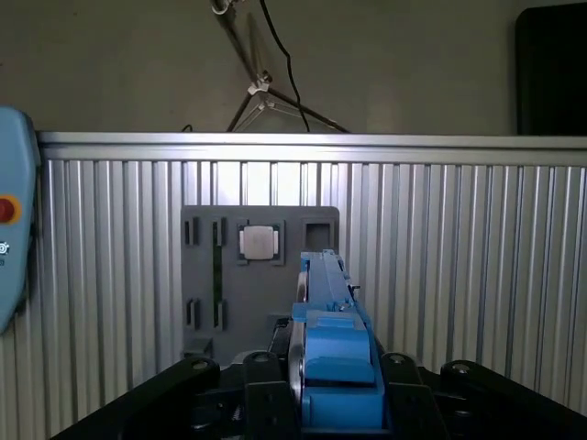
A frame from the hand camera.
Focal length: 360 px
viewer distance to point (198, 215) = 0.46 meters
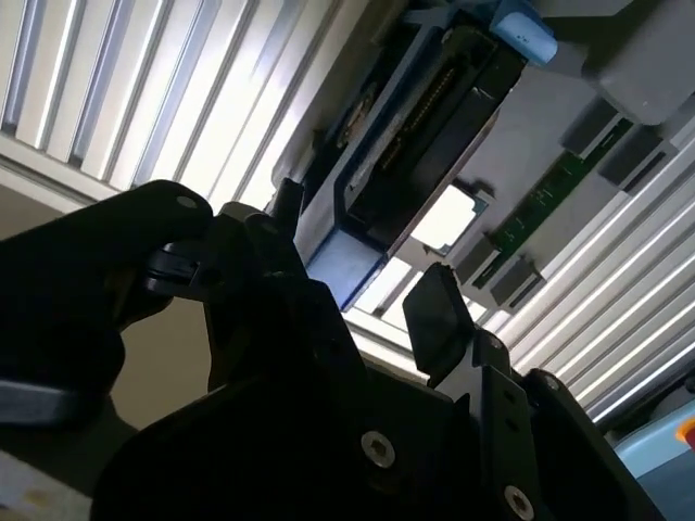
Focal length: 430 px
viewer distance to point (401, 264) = 0.32 meters
